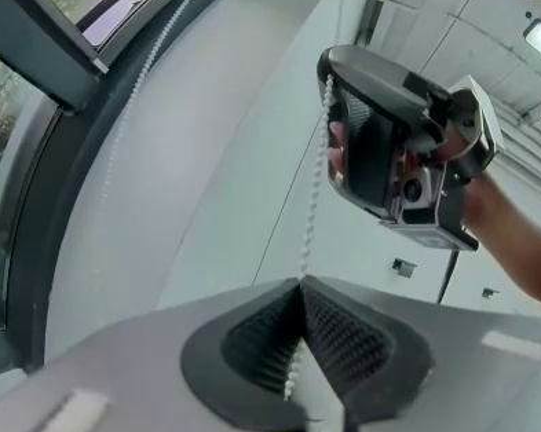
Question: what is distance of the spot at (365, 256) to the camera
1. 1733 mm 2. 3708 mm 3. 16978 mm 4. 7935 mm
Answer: 1

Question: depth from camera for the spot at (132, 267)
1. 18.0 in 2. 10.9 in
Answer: 2

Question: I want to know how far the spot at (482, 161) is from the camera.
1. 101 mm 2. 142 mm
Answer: 1

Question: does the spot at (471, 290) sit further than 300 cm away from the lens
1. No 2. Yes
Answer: 1

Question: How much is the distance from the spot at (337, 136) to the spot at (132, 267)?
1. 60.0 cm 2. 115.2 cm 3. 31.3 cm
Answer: 3

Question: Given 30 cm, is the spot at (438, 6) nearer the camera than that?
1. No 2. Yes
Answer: 1

